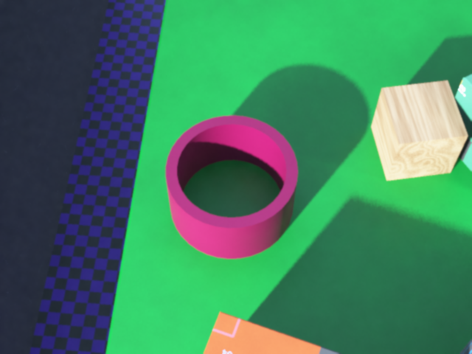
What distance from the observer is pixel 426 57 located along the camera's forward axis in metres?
0.64

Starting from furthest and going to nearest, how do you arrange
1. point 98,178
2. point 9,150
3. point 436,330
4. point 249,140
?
point 98,178 → point 9,150 → point 249,140 → point 436,330

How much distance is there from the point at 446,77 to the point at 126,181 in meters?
1.09

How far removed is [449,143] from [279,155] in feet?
0.40

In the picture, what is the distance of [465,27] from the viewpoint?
654mm

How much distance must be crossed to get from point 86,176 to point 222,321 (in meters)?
1.24

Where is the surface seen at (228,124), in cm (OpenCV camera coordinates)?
(-0.6, -3.8, 54.1)

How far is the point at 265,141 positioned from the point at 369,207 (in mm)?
94

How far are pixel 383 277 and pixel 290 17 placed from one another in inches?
9.95

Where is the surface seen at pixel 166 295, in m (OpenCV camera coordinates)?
(-0.049, 0.082, 0.524)

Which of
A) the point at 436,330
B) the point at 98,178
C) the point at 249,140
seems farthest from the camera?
the point at 98,178

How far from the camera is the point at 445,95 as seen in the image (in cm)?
55.2

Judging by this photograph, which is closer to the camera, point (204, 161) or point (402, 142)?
point (402, 142)

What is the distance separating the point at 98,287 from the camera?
4.928 ft

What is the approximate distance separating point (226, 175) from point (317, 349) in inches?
7.26

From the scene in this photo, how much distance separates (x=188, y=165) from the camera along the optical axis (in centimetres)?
55.6

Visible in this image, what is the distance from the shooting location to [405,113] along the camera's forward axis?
0.54m

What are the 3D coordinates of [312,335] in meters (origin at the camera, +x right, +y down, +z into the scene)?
(0.052, 0.108, 0.509)

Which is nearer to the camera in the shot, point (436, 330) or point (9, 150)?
point (436, 330)

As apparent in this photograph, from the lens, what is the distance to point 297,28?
652mm

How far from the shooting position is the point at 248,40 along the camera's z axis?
0.65m

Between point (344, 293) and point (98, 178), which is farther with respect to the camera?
point (98, 178)

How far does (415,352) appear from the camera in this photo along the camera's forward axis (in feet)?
1.65
